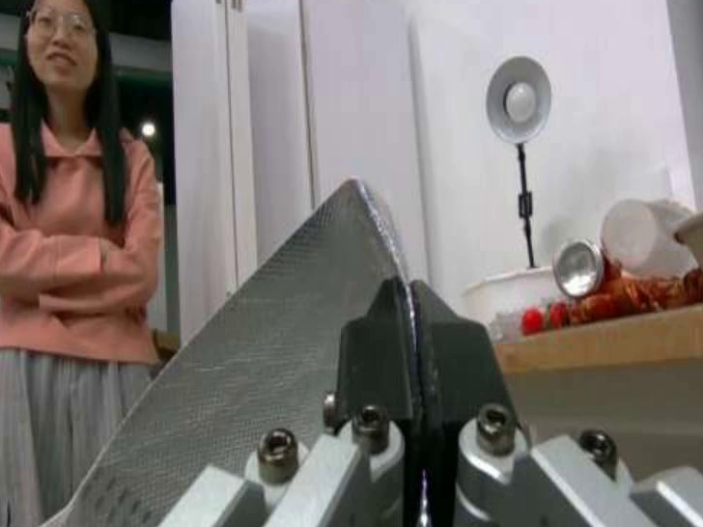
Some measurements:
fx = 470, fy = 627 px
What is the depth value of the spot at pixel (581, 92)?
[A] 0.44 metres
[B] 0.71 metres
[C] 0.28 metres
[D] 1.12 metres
D
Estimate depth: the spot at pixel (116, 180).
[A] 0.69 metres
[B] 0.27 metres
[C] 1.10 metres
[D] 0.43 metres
C
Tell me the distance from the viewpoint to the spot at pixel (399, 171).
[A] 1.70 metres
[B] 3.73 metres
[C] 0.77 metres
A
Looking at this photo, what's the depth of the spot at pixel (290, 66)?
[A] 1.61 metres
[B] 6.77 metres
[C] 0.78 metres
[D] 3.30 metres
A
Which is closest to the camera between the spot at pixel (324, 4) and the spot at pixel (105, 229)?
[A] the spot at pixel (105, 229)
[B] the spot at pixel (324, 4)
A
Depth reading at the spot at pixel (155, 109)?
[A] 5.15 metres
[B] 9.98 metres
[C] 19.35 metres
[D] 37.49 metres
A
